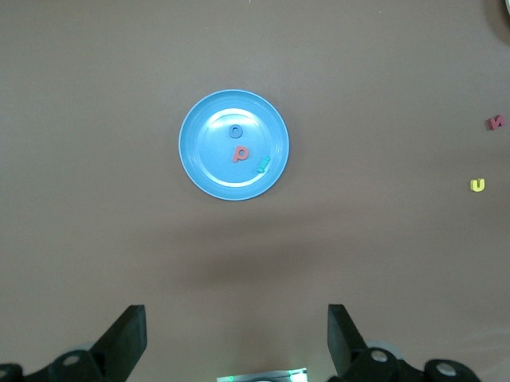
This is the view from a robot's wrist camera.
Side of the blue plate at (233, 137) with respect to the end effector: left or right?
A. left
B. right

A

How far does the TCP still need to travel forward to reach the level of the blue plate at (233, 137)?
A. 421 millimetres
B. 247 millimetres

A

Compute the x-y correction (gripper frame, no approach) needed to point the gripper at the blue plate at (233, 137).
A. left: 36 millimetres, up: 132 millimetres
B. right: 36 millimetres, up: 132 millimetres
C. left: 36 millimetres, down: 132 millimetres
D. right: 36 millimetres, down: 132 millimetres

A

